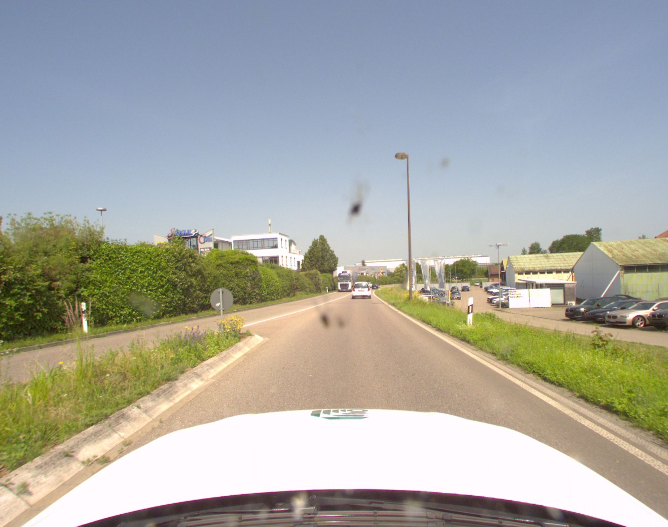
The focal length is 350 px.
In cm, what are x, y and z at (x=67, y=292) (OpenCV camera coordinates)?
(-890, 97, 1168)

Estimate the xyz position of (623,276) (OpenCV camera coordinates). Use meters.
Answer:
(30.62, 1.33, 36.94)

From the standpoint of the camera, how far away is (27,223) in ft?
41.4

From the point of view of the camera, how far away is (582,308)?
25357mm

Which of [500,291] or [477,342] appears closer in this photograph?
[477,342]

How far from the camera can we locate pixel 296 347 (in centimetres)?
787

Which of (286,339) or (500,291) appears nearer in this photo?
(286,339)

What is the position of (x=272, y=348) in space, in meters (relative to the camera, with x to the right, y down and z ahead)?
(-1.39, 1.90, 7.83)

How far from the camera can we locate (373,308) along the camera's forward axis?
63.4 feet

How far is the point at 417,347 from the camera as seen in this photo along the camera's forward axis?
25.6ft

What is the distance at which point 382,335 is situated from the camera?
943 cm

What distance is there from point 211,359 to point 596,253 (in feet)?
171

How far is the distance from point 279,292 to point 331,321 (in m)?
18.7

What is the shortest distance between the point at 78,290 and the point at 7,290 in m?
3.23

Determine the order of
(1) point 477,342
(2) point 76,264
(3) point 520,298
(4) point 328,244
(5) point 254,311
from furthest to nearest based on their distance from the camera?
(4) point 328,244, (3) point 520,298, (5) point 254,311, (2) point 76,264, (1) point 477,342

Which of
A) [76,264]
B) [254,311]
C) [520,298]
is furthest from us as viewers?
[520,298]

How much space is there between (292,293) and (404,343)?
94.5 feet

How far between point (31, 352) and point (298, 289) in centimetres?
3368

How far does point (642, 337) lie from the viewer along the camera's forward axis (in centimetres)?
1616

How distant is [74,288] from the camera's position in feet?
41.8

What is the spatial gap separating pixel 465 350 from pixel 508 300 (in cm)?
3877

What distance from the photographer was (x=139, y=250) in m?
15.6

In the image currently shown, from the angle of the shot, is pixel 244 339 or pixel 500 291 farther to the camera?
pixel 500 291
